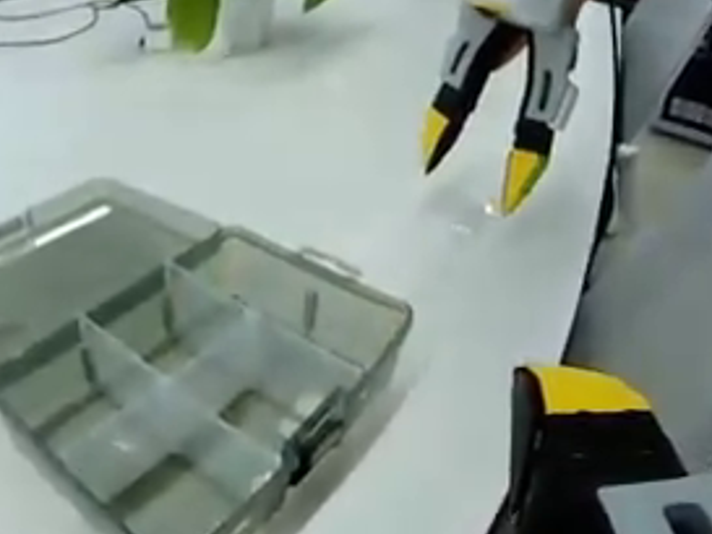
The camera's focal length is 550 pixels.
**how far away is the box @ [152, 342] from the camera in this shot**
27.4cm

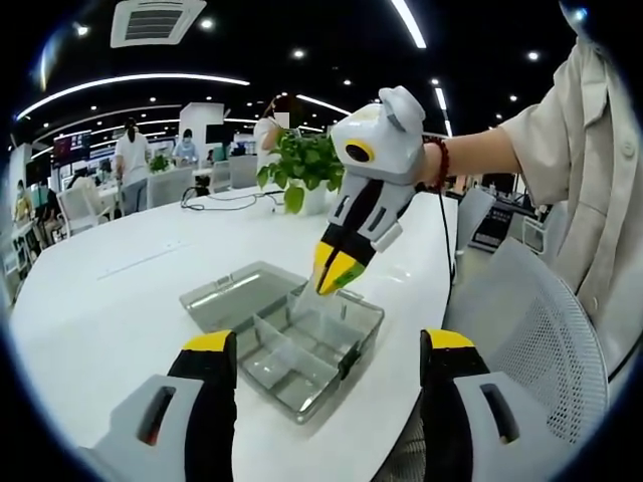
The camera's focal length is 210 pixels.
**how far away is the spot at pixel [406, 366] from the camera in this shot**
21.1cm

